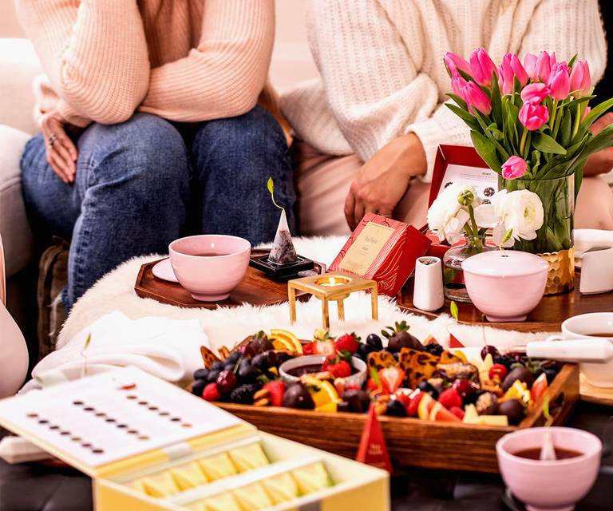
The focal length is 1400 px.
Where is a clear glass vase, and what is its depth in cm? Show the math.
Position in the image: (552, 228)
Edge pixels: (543, 179), (562, 291)
Size in the image = sqrt((562 - 543)**2 + (291 - 179)**2) = 114 px
Physical size ~ 15.1 cm
Depth = focal length * physical size / size in the image = 1400 * 15.1 / 114 = 185.4 cm
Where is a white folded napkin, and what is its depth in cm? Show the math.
Position in the image: (129, 349)
Edge pixels: (35, 366), (207, 341)
Size in the image = sqrt((207 - 35)**2 + (366 - 341)**2) = 174 px
Physical size ~ 20.6 cm
Depth = focal length * physical size / size in the image = 1400 * 20.6 / 174 = 165.7 cm
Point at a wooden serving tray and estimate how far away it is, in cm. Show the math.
Position in the image: (408, 431)
Edge pixels: (219, 406), (567, 415)
Size in the image = sqrt((567 - 219)**2 + (415 - 406)**2) = 348 px
Physical size ~ 35.5 cm
Depth = focal length * physical size / size in the image = 1400 * 35.5 / 348 = 142.8 cm
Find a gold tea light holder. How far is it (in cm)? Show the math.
Position in the image: (331, 293)
Edge pixels: (287, 294), (377, 292)
Size in the image = sqrt((377 - 287)**2 + (294 - 292)**2) = 90 px
Physical size ~ 11.3 cm
Depth = focal length * physical size / size in the image = 1400 * 11.3 / 90 = 175.8 cm
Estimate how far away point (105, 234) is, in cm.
237.6
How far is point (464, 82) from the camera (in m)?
1.81
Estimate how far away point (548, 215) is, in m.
1.86
